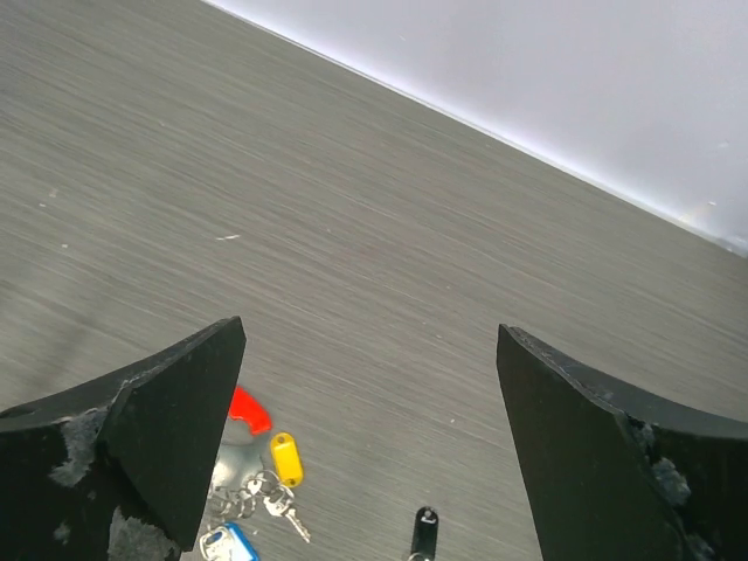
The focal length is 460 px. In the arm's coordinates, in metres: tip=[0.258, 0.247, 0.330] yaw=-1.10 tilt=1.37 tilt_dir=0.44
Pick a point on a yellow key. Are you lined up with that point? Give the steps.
Yellow key: at (284, 458)
Going straight down, the gripper lands at: (310, 457)
Error right in the image: about -0.023 m
Error up in the image: about -0.002 m
Image right, in the arm's axes = (cos(yaw), sin(yaw)) = (cos(-1.10), sin(-1.10)) = (0.454, -0.891)
Image up, in the arm's axes = (-sin(yaw), cos(yaw)) = (0.891, 0.454)
Move = error right * image right + error up * image up = -0.023 * (0.454, -0.891) + (-0.002) * (0.891, 0.454) = (-0.012, 0.020) m
Goal = tip + move = (0.258, 0.247) + (-0.012, 0.020) = (0.246, 0.267) m
Length of the move = sqrt((-0.012)^2 + 0.020^2) = 0.023 m
Lined up (within 0.02 m)? 0.023 >= 0.02, so no
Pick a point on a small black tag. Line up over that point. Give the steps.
Small black tag: at (423, 532)
Going straight down, the gripper lands at: (310, 457)
Error right in the image: about 0.107 m
Error up in the image: about -0.060 m
Image right, in the arm's axes = (cos(yaw), sin(yaw)) = (cos(-1.10), sin(-1.10)) = (0.454, -0.891)
Image up, in the arm's axes = (-sin(yaw), cos(yaw)) = (0.891, 0.454)
Move = error right * image right + error up * image up = 0.107 * (0.454, -0.891) + (-0.060) * (0.891, 0.454) = (-0.005, -0.123) m
Goal = tip + move = (0.258, 0.247) + (-0.005, -0.123) = (0.253, 0.124) m
Length of the move = sqrt((-0.005)^2 + (-0.123)^2) = 0.123 m
Lined up to begin with (within 0.02 m)? 0.123 >= 0.02, so no
